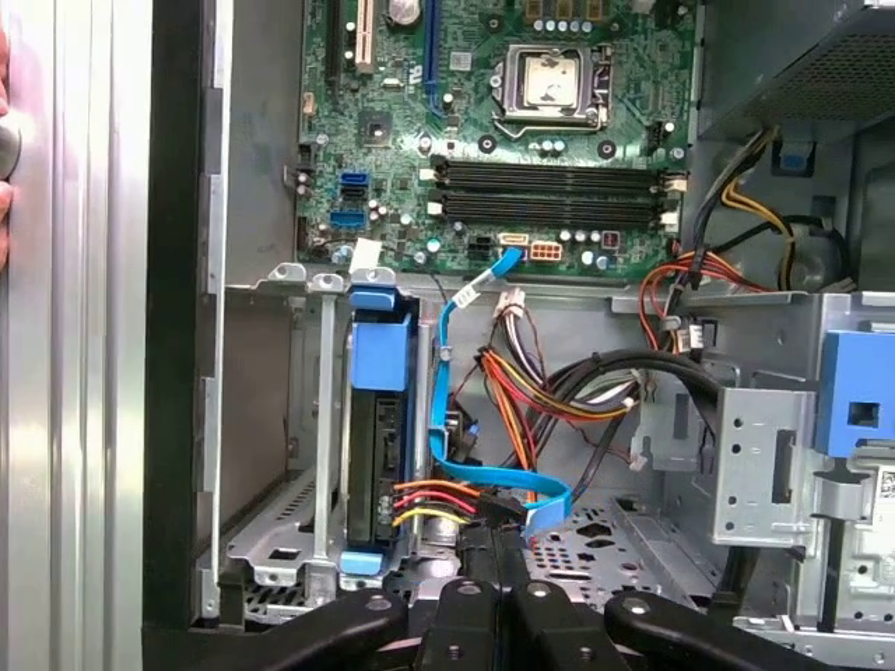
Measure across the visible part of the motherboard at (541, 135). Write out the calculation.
Actual span ≈ 24.4 cm
Opposite edges: (302, 124), (687, 142)
Span in pixels = √((687 - 302)² + (142 - 124)²) = 385 px
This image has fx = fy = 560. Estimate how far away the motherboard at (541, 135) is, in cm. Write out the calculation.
Distance from the camera = focal length × actual span / span in pixels = 560 × 24.4 / 385 = 35.5 cm
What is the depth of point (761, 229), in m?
0.351
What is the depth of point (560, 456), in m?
0.369
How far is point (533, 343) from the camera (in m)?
0.362
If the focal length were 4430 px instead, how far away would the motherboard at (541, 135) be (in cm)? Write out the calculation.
Distance from the camera = focal length × actual span / span in pixels = 4430 × 24.4 / 385 = 280.8 cm
